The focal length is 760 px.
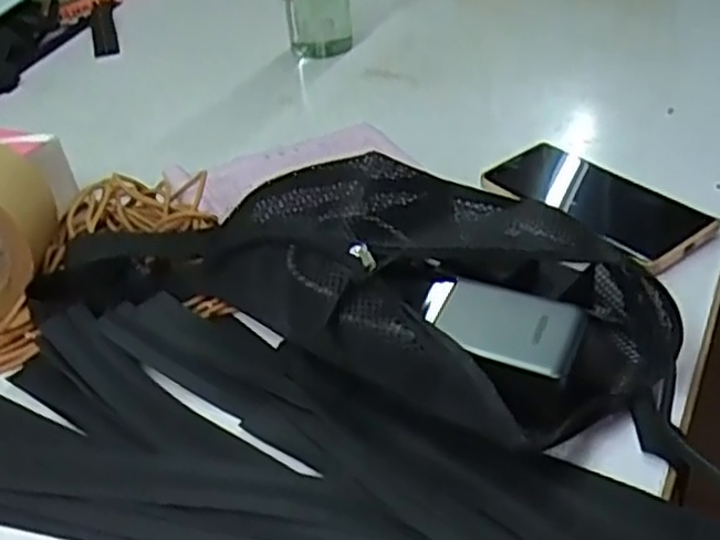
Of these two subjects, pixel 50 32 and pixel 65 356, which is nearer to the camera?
pixel 65 356

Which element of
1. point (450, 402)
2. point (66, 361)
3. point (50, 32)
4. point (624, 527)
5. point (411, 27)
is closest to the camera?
point (624, 527)

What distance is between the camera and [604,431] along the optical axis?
395 mm

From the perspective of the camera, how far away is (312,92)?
0.821m

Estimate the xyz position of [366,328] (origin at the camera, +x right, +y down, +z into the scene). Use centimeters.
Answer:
(0.4, 3.1, 41.0)

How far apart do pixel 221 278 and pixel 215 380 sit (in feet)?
0.235

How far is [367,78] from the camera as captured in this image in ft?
2.570

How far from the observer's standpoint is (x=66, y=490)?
15.44 inches

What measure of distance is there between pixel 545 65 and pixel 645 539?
84.5cm

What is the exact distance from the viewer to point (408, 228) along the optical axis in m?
0.521

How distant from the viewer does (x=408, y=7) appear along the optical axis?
1.081 metres

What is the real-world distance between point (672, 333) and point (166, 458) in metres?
0.283

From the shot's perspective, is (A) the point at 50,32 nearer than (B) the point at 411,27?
Yes

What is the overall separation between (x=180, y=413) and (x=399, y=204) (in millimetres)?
200

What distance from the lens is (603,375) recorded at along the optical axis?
416 millimetres

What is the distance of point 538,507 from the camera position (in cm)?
35.5

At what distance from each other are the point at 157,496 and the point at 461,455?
0.154 m

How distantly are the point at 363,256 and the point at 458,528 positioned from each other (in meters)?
0.156

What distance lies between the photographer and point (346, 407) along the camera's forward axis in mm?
424

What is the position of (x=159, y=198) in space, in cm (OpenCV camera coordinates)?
(-15.1, -5.4, 57.1)

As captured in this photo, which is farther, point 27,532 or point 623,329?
point 623,329

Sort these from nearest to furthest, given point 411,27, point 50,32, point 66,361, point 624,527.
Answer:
point 624,527, point 66,361, point 50,32, point 411,27

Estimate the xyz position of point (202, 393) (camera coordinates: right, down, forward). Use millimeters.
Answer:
(-91, 71, 440)
